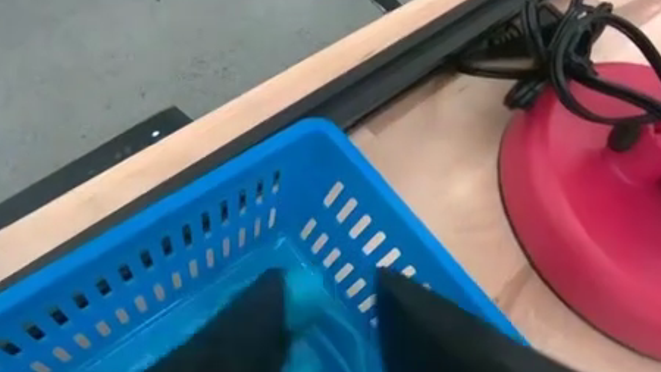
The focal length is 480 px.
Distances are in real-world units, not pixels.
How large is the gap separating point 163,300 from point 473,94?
0.598 feet

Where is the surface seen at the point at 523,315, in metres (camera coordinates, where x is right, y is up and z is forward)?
(0.081, -0.055, 0.205)

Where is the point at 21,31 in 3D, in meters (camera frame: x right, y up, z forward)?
(-0.785, 0.393, 1.151)

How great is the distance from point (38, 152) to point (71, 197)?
1019mm

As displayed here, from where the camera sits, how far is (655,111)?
18.9 cm

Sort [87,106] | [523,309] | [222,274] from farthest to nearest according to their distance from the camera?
[87,106], [523,309], [222,274]

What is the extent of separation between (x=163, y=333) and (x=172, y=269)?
0.027 metres

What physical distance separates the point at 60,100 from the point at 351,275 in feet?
3.783

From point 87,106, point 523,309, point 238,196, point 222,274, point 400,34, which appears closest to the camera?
point 238,196

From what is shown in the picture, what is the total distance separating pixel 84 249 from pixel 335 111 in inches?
4.79

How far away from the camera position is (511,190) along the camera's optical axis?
0.729 ft

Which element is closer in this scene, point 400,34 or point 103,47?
point 400,34

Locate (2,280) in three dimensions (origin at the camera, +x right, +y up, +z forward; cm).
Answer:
(-11.6, -3.3, 15.7)

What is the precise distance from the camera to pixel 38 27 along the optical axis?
1.168 m

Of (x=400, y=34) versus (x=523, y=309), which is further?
(x=400, y=34)

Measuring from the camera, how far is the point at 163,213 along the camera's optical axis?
0.129 meters

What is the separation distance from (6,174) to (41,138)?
0.360 feet

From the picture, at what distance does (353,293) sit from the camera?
0.593 ft

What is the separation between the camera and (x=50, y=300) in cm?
11.8

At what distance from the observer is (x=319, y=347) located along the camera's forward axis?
17.5 cm

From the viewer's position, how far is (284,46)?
1.320 m

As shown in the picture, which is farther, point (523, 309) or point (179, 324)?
point (523, 309)

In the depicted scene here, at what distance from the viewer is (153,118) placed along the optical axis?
60.3 cm
